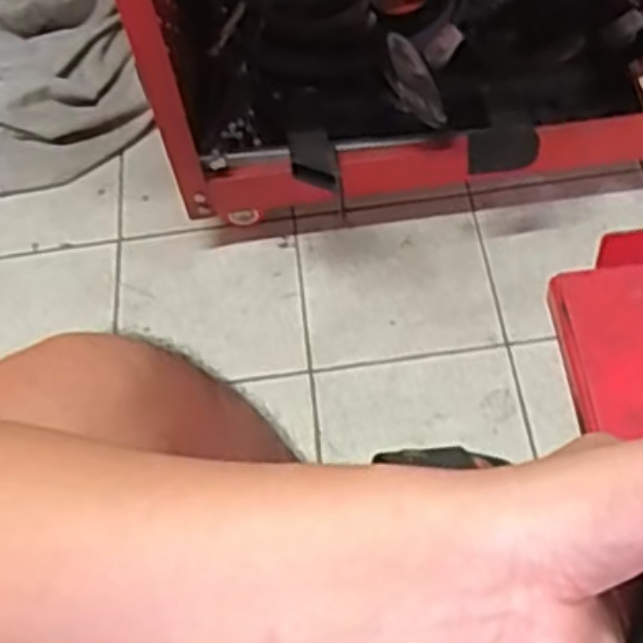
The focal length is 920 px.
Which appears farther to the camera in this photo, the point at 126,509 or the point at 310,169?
the point at 310,169

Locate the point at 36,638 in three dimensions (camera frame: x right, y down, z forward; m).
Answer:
(-0.080, 0.089, 0.269)

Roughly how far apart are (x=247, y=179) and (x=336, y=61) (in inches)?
6.47

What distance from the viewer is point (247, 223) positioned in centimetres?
101.2

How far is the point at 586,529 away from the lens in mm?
258

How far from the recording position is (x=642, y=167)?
3.290ft

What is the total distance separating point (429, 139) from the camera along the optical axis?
0.920 metres

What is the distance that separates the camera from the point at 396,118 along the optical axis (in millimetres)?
926

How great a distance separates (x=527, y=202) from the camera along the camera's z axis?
101.1cm

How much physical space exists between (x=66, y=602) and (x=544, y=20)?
0.877 metres

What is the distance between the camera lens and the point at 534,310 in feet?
3.040

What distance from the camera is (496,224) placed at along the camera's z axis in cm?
99.1

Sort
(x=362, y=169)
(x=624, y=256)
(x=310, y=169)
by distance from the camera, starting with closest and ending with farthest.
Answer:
(x=624, y=256) → (x=310, y=169) → (x=362, y=169)

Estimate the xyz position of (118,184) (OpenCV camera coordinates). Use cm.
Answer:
(-23.6, -16.2, 107.1)

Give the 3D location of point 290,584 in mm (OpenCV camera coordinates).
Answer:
(-8, 73, 262)

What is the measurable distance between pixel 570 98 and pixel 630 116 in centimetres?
8.1

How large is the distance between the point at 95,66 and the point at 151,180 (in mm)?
187

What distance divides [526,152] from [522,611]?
683 mm

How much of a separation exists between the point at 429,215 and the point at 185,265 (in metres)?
0.275

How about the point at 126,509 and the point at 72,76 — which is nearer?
the point at 126,509

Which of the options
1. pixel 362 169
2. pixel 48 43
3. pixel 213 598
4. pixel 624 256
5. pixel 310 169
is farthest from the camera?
pixel 48 43

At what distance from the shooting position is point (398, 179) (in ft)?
3.112
